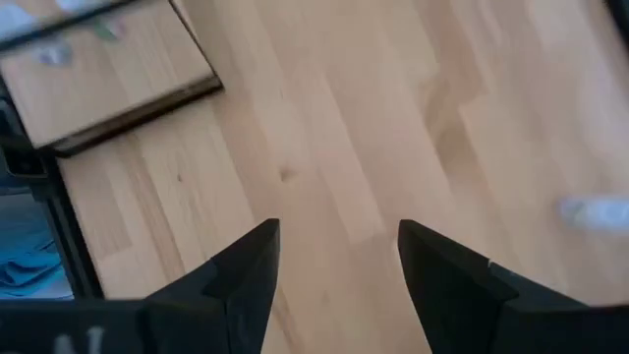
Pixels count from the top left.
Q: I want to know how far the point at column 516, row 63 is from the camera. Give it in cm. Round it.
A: Somewhere near 40 centimetres.
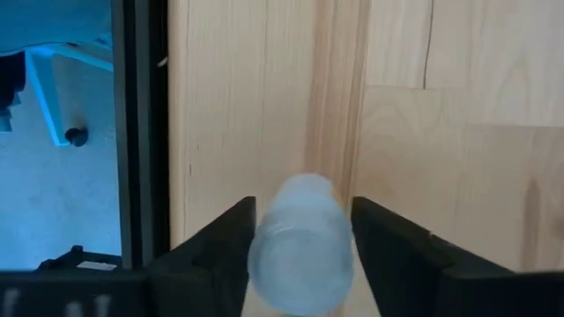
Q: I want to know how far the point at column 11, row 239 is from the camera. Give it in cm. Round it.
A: Somewhere near 112 centimetres.
